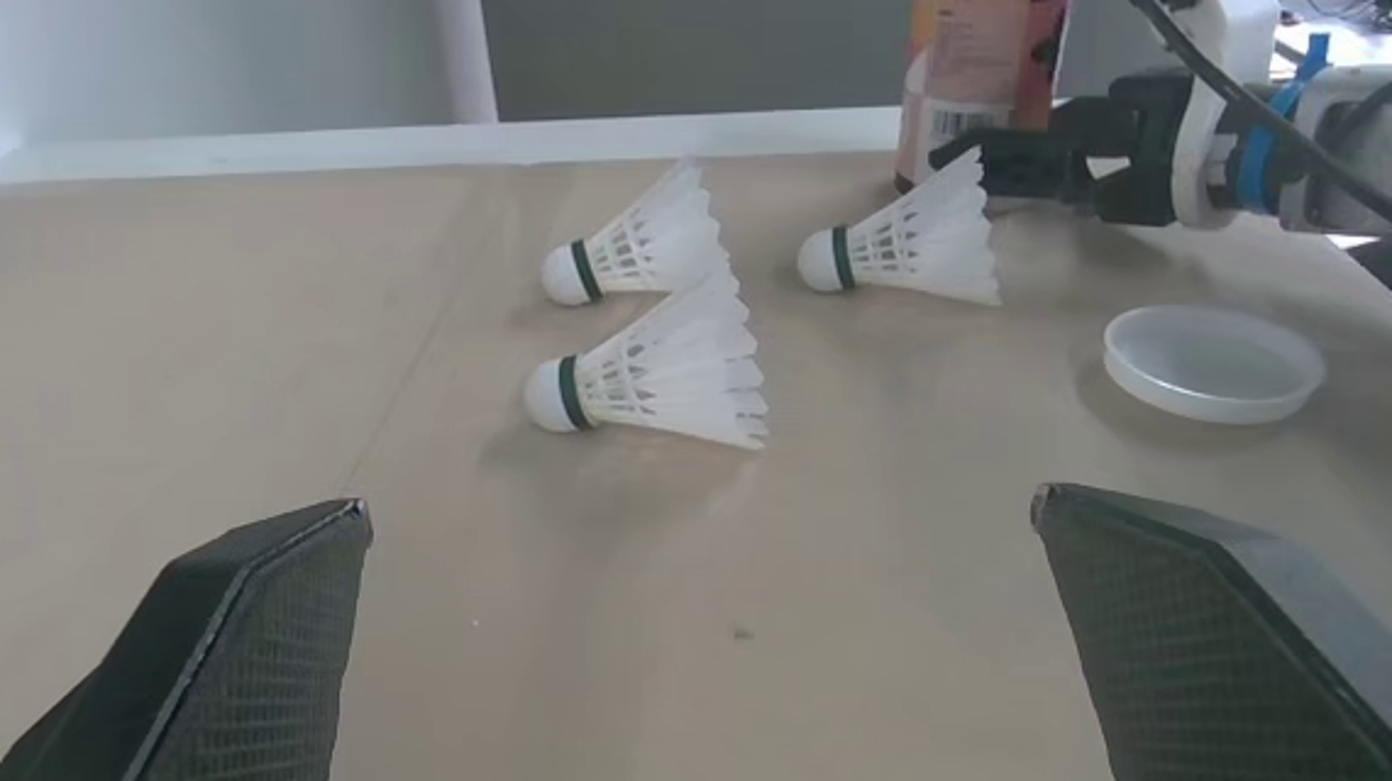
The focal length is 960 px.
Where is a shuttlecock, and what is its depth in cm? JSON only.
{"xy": [680, 372], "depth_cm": 31.1}
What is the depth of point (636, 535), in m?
0.293
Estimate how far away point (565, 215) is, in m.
0.490
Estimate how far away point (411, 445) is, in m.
0.339
